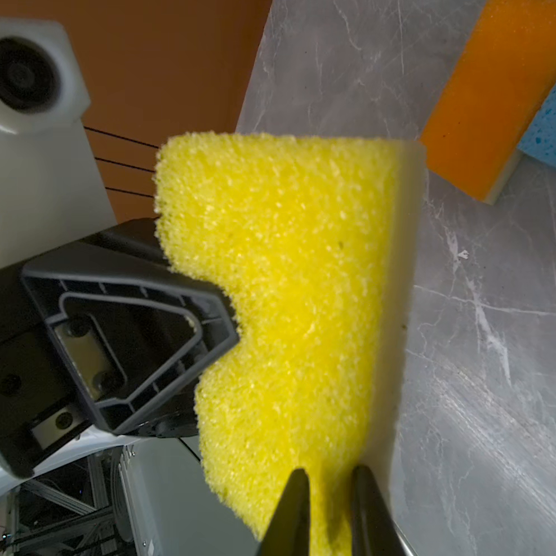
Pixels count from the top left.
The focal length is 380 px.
Query: In the photo, does the orange sponge seen at x=530, y=28 need to be moved right or left to come in line with the stationary gripper?
Result: left
Query: The yellow sponge seen at x=287, y=220 stays put while the orange sponge seen at x=530, y=28 is moved to it. Is that move closer to the camera or farther from the camera?
Result: closer
Query: In this wrist-camera shot, is the orange sponge seen at x=530, y=28 to the right or the left of the yellow sponge seen at x=287, y=220?
Result: right
Query: Going by the picture alone, is the orange sponge seen at x=530, y=28 up or down from the yellow sponge seen at x=287, y=220? One word.
Result: up
